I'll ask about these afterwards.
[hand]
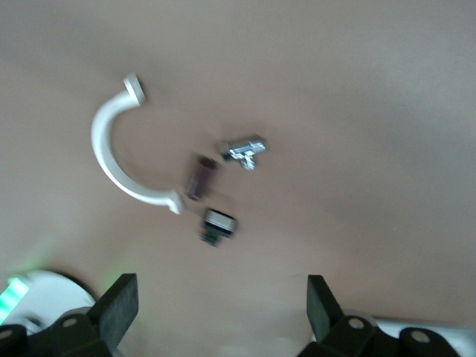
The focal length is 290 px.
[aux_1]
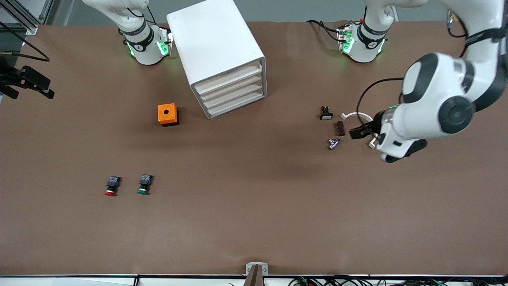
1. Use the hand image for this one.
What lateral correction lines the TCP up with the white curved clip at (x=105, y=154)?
left: 18.6 centimeters
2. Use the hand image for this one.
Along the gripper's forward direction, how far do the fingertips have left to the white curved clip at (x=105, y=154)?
25.9 centimeters
